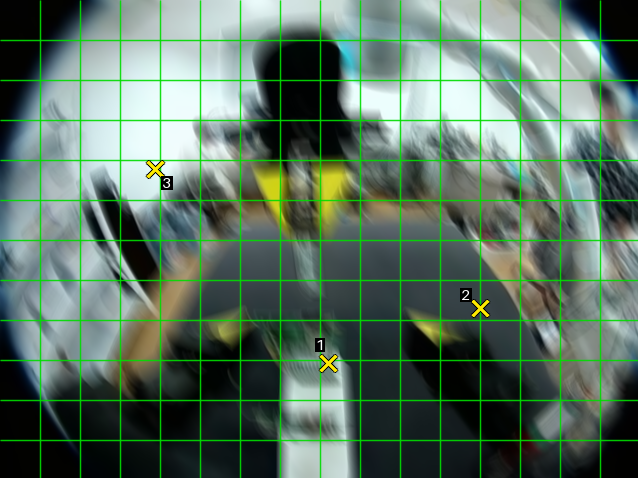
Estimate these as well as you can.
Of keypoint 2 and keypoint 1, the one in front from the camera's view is keypoint 1.
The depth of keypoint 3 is 1.6 m.
